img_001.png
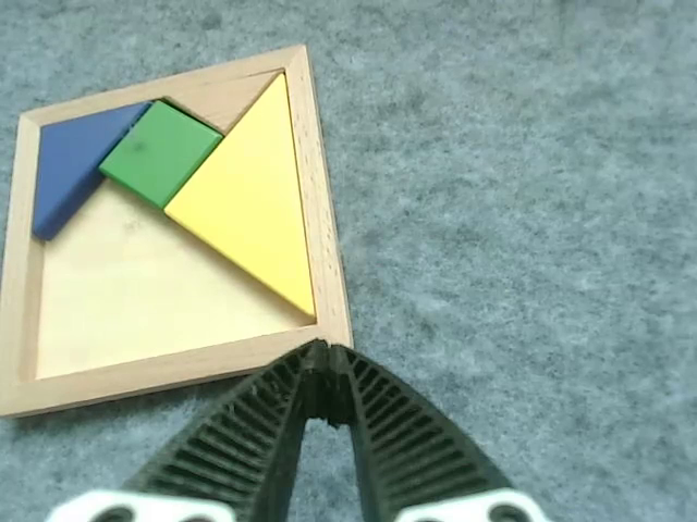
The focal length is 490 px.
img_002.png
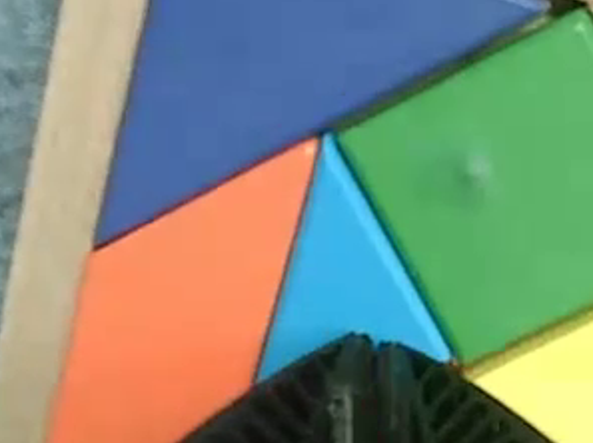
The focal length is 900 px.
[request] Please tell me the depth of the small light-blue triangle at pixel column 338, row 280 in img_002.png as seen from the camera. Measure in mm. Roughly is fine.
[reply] 119
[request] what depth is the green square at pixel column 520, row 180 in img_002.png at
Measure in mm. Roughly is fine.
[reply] 110
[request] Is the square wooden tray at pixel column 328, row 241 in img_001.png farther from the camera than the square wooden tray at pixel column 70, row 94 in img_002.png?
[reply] yep
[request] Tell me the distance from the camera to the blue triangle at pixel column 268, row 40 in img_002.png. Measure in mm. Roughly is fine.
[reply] 112
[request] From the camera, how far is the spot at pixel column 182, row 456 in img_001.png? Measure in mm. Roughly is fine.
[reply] 84
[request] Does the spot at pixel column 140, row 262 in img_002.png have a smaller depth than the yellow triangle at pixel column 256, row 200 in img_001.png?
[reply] yep
